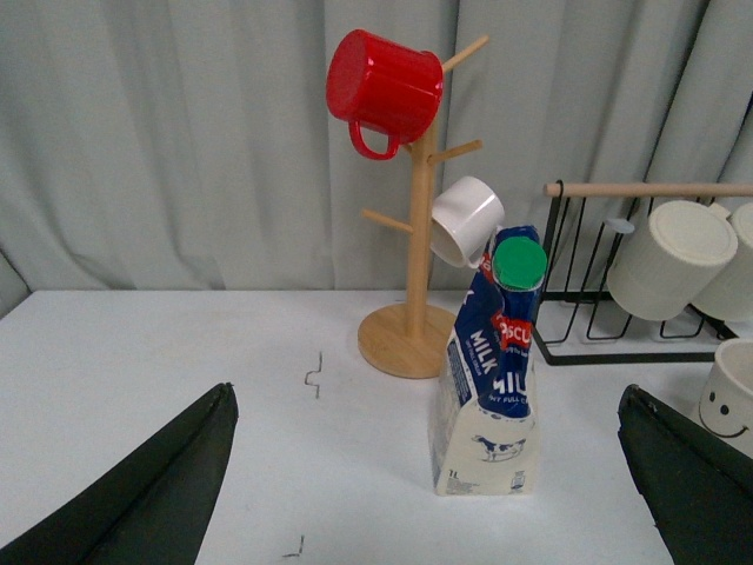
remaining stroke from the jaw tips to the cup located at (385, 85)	29 cm
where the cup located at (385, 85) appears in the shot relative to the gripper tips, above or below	Above
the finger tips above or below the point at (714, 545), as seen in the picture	Above
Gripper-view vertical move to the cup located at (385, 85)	Up
